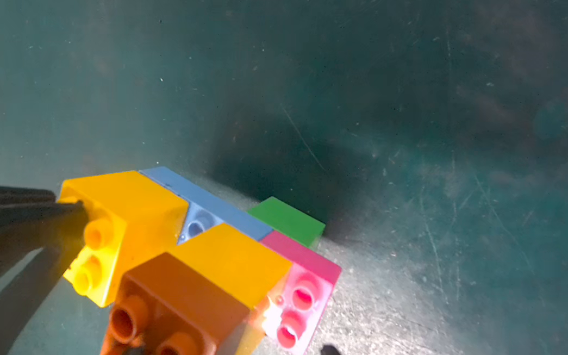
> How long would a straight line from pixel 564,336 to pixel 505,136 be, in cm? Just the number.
7.8
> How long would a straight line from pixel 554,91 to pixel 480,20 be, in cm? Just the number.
3.7
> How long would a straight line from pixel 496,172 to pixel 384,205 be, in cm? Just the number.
4.4
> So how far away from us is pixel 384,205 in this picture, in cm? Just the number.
17.9
